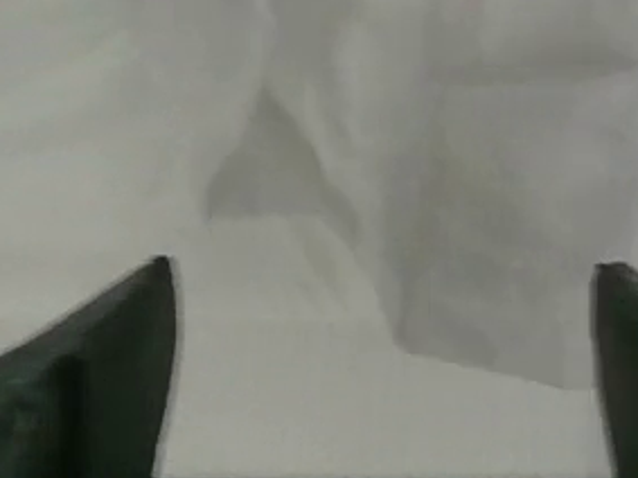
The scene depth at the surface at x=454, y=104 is 8.4 in.
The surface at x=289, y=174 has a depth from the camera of 8.7 in.
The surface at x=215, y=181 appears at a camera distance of 8.7 in.
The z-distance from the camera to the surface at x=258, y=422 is 9.6 in.
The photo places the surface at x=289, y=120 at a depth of 8.5 in.
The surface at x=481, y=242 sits 8.8 in from the camera.
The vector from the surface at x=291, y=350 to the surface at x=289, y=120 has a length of 2.2 in.
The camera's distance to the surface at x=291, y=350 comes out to 9.3 in.
